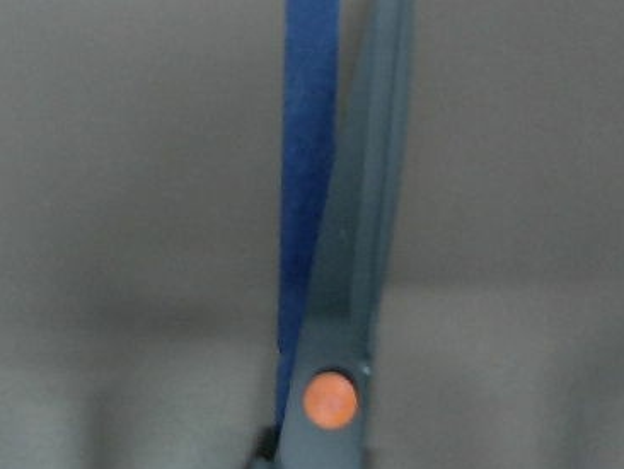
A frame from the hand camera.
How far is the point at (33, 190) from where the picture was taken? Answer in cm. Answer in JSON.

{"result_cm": 15}

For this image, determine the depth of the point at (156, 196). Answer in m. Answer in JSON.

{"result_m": 0.15}

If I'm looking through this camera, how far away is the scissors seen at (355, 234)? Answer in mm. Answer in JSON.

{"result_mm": 147}

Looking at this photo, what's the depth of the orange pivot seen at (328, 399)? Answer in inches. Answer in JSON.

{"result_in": 6}

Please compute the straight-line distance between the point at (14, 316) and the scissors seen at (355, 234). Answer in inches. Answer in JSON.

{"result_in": 3}

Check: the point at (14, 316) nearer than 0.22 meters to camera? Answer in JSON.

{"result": true}

